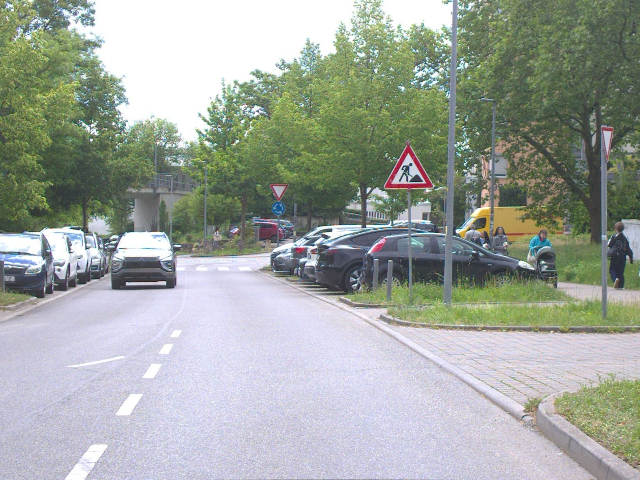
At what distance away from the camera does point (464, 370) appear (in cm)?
1414

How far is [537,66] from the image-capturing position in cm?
5641

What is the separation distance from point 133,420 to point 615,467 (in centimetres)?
418

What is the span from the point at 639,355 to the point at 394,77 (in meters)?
28.8

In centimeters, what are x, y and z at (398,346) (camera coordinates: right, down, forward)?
(102, 138, 1791)

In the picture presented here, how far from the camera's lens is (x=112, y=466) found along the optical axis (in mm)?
8602

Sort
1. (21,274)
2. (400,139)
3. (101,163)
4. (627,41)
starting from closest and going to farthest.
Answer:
(21,274) < (400,139) < (627,41) < (101,163)

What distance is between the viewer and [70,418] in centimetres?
1078

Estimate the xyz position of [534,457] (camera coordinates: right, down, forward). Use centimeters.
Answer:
(139, 140, 888)

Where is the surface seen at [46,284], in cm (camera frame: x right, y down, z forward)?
(-634, 102, 3179)

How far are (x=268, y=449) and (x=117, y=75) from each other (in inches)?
2009

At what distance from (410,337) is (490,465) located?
34.5 feet

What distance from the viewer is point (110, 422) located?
1057 cm

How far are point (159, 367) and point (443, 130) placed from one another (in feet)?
96.0

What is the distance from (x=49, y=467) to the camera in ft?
27.6

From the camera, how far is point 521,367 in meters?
14.7

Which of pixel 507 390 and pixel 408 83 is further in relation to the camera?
pixel 408 83

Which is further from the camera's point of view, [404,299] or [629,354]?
[404,299]

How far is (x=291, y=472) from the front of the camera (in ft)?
27.6

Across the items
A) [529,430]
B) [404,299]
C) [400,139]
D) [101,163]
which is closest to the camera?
[529,430]

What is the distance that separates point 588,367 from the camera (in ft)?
47.7

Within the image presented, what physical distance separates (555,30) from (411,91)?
30.5 ft

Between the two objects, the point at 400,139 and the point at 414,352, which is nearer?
the point at 414,352
